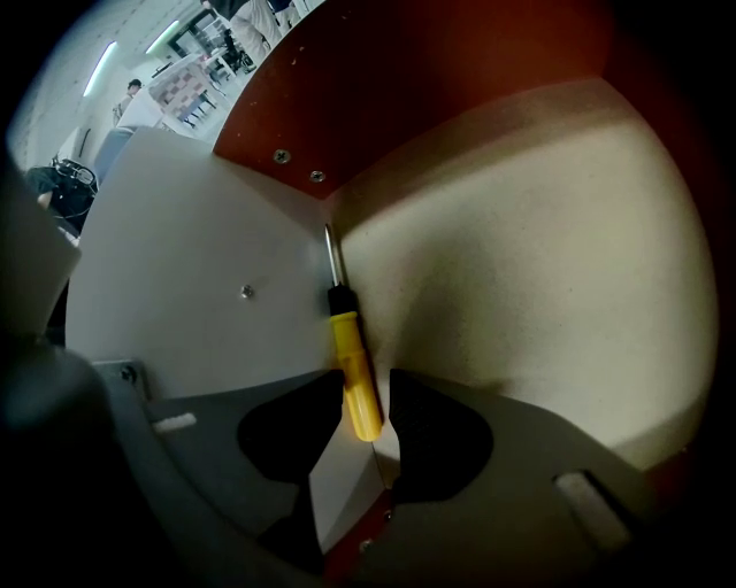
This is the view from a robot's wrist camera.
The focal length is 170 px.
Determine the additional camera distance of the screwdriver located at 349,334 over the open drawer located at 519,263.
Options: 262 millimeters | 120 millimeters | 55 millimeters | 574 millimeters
55 millimeters
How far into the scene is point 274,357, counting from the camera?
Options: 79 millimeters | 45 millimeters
79 millimeters
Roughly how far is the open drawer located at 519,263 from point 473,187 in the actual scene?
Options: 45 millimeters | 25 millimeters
45 millimeters
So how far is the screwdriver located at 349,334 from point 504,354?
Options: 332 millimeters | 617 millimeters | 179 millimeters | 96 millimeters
96 millimeters
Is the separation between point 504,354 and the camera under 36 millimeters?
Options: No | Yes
No
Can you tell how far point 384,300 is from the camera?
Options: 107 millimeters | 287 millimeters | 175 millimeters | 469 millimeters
107 millimeters
